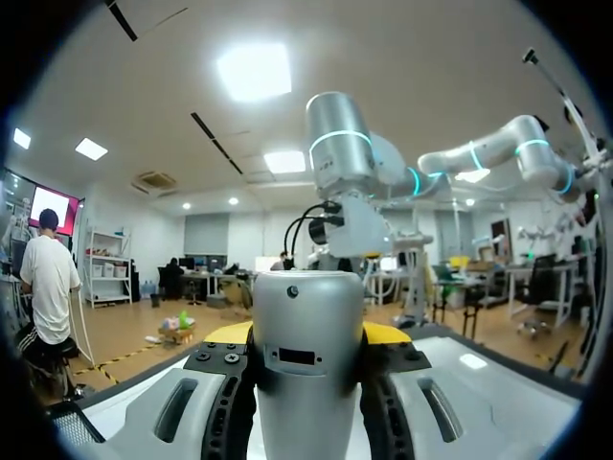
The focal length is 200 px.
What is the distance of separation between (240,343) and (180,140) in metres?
3.06

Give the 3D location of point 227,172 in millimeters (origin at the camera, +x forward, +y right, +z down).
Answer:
(3300, -1506, -1153)

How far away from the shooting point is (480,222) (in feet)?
12.12

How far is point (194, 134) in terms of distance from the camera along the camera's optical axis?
2115mm

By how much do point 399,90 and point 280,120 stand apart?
1.42 m

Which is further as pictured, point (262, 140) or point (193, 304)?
point (193, 304)

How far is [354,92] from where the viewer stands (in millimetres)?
1676

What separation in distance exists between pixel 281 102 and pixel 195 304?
4435mm

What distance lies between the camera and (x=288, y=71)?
134.9 centimetres

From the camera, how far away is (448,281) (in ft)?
5.96

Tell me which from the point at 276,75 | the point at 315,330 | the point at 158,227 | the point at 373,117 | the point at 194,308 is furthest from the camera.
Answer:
the point at 158,227

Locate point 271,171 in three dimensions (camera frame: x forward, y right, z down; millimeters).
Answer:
(3378, -698, -1157)

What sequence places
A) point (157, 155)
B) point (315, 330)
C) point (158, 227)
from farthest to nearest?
point (158, 227)
point (157, 155)
point (315, 330)

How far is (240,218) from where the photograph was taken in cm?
498.8

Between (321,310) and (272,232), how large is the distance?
4.94 meters

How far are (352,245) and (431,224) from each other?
15.286 feet

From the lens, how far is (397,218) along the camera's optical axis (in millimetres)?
4565

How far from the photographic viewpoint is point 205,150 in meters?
2.53

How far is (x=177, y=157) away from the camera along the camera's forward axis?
252.6 cm

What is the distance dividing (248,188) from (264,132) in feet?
5.83

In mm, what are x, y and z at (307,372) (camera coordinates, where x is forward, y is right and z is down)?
(66, -1, 52)

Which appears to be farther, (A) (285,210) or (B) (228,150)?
(A) (285,210)

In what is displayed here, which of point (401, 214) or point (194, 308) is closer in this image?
point (194, 308)
